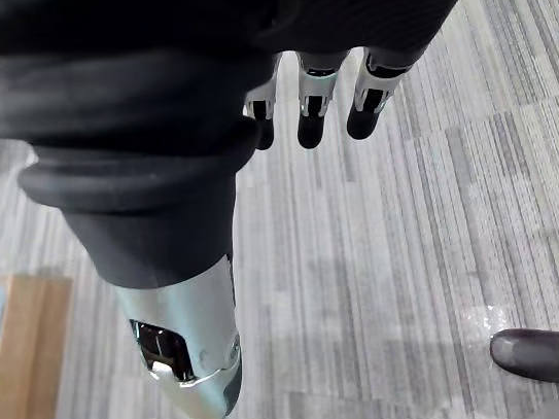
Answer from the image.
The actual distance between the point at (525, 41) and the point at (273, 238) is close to 63.5 cm.
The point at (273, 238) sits 73.7 cm from the camera.
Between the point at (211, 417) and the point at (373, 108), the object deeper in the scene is the point at (373, 108).
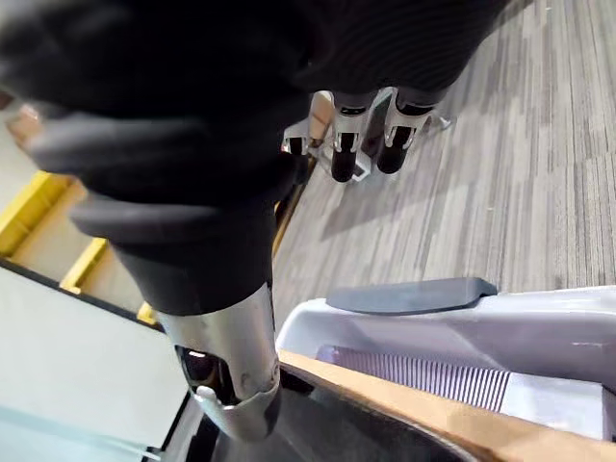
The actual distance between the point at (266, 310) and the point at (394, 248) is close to 108.4 cm.
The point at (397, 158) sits 16.1 cm from the camera.
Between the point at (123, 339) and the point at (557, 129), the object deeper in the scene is the point at (123, 339).
